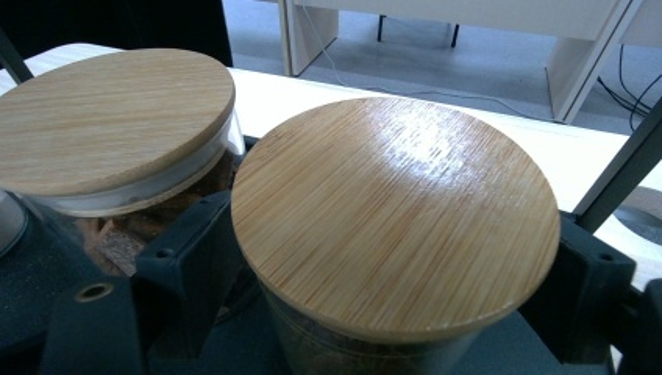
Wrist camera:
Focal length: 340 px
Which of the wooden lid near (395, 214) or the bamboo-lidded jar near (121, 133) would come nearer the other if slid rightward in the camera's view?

the bamboo-lidded jar

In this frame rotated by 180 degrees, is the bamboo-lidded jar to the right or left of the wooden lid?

right

